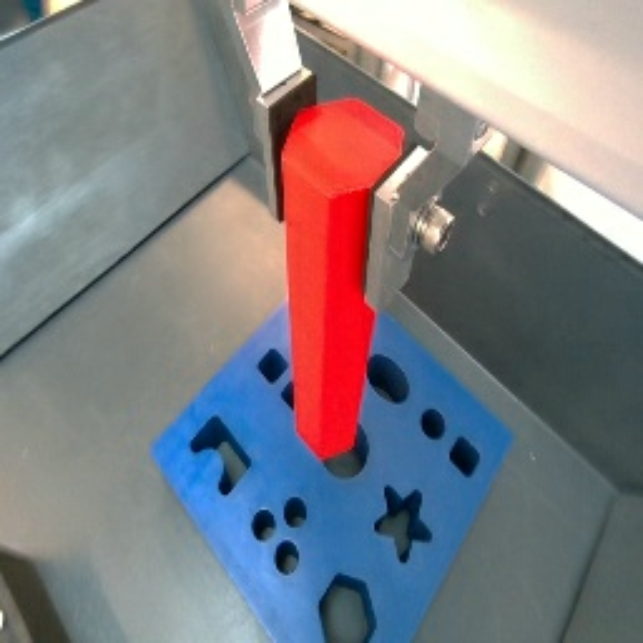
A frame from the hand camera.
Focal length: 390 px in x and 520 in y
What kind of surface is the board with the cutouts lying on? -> It's lying on a smooth grey floor with grey walls around it, like a bin.
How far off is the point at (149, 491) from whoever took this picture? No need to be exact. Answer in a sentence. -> The z-distance from the camera to the point at (149, 491) is 37 cm.
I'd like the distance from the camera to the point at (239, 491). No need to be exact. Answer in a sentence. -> The point at (239, 491) has a depth from the camera of 32 cm.
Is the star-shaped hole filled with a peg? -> No, it's empty.
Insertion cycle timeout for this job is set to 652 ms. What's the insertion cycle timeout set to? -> 652 ms
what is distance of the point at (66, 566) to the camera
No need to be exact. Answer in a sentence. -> The estimated depth of the point at (66, 566) from the camera is 34 cm.
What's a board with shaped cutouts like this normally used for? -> It's normally used for fitting matching shaped pegs into the holes.
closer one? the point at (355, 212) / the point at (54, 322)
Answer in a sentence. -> When the point at (355, 212) and the point at (54, 322) are compared by distance to the camera, the closer is the point at (355, 212).
